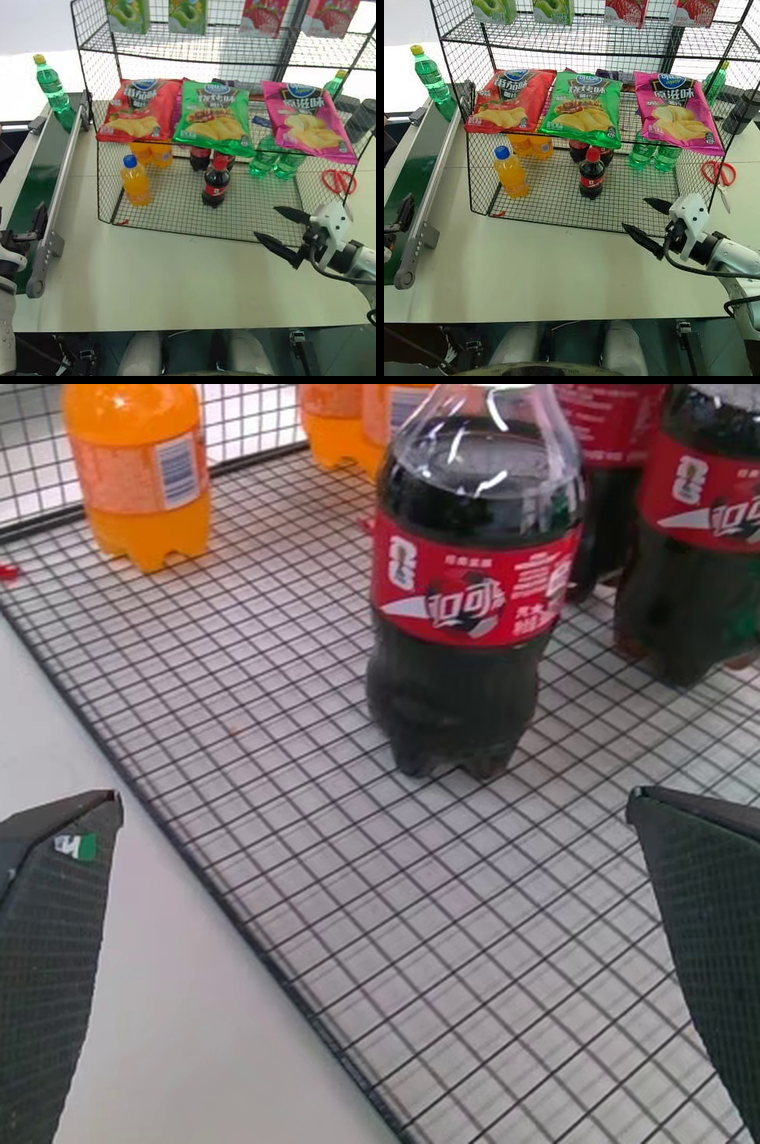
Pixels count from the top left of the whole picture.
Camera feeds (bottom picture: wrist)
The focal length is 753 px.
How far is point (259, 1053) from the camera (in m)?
0.21
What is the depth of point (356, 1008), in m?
0.22
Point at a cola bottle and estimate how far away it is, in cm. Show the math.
Location: (471, 538)
Edges: (371, 538), (575, 548)
Span in the image = sqrt((575 - 371)^2 + (548 - 538)^2) = 204 px
True span: about 6.0 cm
Depth = focal length * true span / span in the image = 753 * 6.0 / 204 = 22.1 cm
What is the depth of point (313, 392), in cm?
42.1
